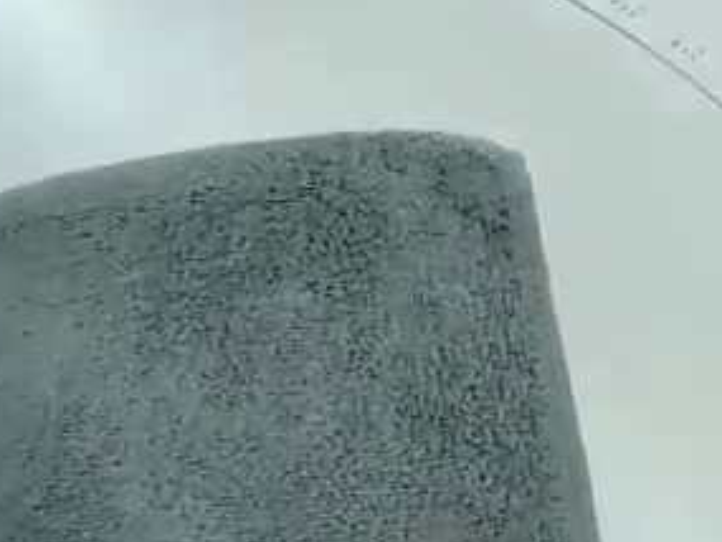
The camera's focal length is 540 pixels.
the spot at (226, 338) camera distance:
12.8 cm
towel pixel:
(158, 447)
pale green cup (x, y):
Not in view
